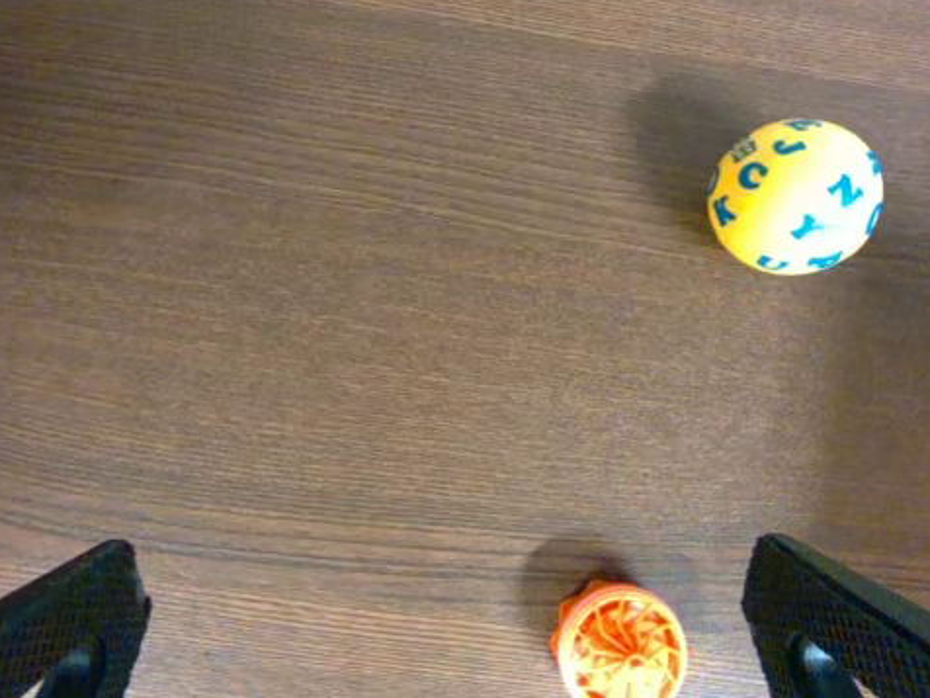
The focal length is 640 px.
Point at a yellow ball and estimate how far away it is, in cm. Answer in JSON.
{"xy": [794, 202], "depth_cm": 24.7}
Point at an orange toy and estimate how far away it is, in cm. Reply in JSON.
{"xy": [620, 646], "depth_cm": 24.7}
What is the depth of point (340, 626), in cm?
27.1
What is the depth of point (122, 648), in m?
0.09
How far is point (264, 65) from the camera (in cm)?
30.7
